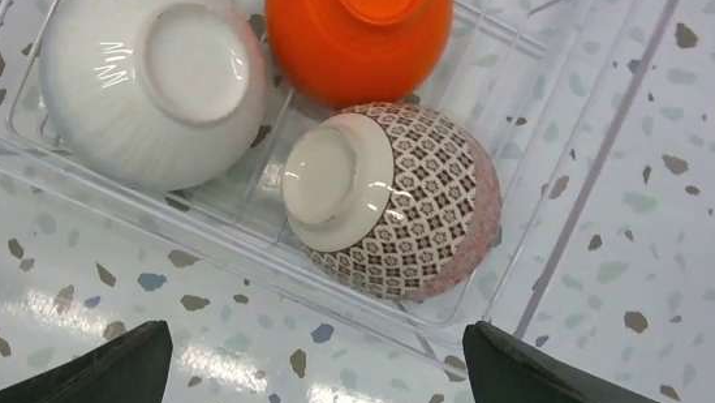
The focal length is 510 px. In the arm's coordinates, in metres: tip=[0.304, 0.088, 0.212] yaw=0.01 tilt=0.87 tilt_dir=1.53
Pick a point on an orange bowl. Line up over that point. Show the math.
Orange bowl: at (358, 18)
Spot straight below the gripper: (302, 296)
Offset right in the image ~ 0.027 m
Offset up in the image ~ 0.146 m
Image right, in the arm's axes = (cos(yaw), sin(yaw)) = (cos(0.01), sin(0.01)) = (1.000, 0.010)
Image up, in the arm's axes = (-sin(yaw), cos(yaw)) = (-0.010, 1.000)
Move = offset right * image right + offset up * image up = 0.027 * (1.000, 0.010) + 0.146 * (-0.010, 1.000) = (0.026, 0.146) m
New position = tip + move = (0.304, 0.088) + (0.026, 0.146) = (0.330, 0.234) m
Distance to move = sqrt(0.026**2 + 0.146**2) = 0.148 m
Lined up already (within 0.02 m)? 0.148 >= 0.02, so no
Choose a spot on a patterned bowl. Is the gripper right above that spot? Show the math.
Patterned bowl: at (391, 191)
Spot straight below the gripper: (302, 296)
Offset right in the image ~ 0.043 m
Offset up in the image ~ 0.057 m
Image right, in the arm's axes = (cos(yaw), sin(yaw)) = (cos(0.01), sin(0.01)) = (1.000, 0.010)
Image up, in the arm's axes = (-sin(yaw), cos(yaw)) = (-0.010, 1.000)
Move = offset right * image right + offset up * image up = 0.043 * (1.000, 0.010) + 0.057 * (-0.010, 1.000) = (0.042, 0.057) m
New position = tip + move = (0.304, 0.088) + (0.042, 0.057) = (0.346, 0.145) m
Distance to move = sqrt(0.042**2 + 0.057**2) = 0.071 m
Lined up (within 0.02 m)? 0.071 >= 0.02, so no
